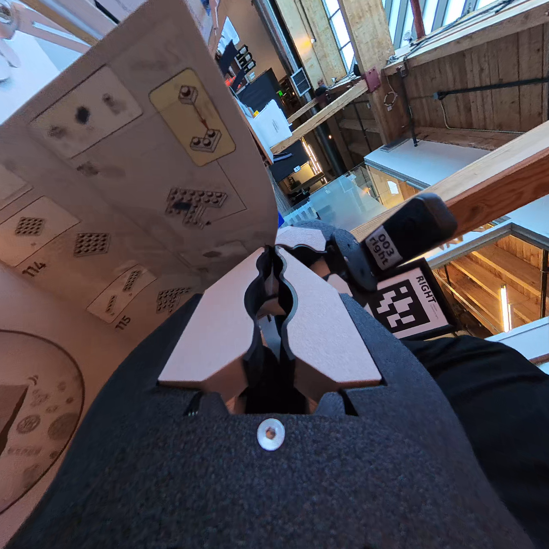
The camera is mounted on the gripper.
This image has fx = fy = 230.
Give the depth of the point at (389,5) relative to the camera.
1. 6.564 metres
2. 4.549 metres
2
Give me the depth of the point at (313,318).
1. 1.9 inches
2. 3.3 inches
2
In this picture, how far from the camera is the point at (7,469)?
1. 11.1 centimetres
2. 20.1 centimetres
1
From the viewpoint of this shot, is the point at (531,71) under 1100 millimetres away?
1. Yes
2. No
2
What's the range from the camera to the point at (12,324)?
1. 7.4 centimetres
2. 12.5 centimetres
2
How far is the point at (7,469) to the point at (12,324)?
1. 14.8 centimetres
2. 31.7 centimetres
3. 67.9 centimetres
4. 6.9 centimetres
4
